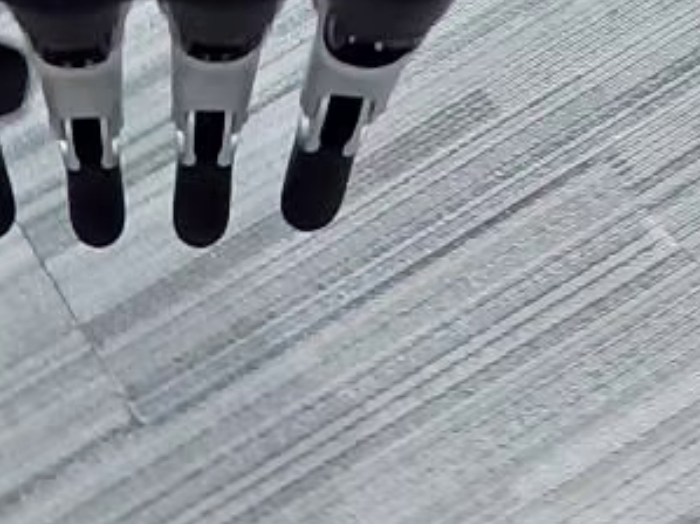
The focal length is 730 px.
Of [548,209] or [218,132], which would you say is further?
[548,209]

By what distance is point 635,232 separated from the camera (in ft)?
2.299

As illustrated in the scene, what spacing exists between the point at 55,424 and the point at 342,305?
26.3 centimetres

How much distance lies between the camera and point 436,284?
0.657 meters

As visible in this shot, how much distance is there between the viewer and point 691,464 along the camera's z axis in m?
0.631

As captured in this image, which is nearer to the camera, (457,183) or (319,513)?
(319,513)

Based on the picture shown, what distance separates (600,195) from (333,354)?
0.883 ft

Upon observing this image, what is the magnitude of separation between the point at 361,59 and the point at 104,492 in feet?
1.638

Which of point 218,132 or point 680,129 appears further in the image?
point 680,129

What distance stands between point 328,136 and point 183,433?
18.13 inches

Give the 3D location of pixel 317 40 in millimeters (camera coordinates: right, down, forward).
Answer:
(-7, -38, 139)

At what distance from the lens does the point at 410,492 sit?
0.586 meters

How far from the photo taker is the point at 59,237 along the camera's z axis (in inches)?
24.47

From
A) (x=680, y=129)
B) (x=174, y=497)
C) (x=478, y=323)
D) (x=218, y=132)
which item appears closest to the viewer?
(x=218, y=132)

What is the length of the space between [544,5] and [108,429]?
0.552m

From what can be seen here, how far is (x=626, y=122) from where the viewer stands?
741 millimetres

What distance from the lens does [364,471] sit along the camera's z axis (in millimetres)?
587

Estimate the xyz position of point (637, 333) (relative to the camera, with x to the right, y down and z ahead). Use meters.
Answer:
(0.229, 0.063, 0.666)

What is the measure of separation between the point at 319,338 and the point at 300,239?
0.090 m

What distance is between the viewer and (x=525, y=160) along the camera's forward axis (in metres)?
0.713

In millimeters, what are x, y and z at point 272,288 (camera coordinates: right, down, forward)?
(-65, 22, 634)

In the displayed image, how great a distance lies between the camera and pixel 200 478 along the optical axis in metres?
0.562

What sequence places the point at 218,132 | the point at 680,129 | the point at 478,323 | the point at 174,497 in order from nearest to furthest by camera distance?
1. the point at 218,132
2. the point at 174,497
3. the point at 478,323
4. the point at 680,129
